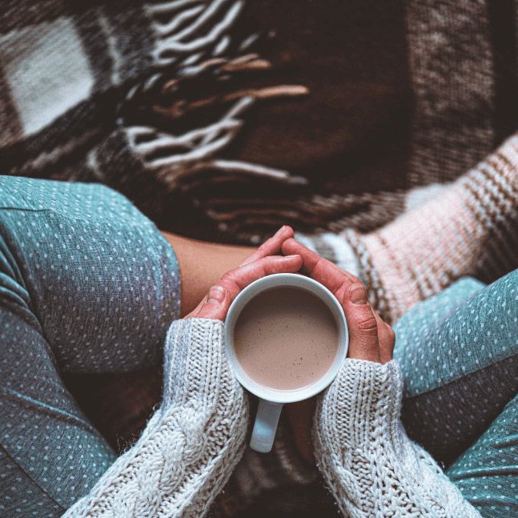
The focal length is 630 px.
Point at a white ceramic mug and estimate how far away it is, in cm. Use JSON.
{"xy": [269, 393], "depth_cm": 42.1}
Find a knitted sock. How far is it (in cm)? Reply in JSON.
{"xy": [461, 225], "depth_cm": 55.2}
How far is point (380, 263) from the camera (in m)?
0.547
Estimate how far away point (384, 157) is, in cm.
61.1
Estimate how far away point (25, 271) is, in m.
0.389
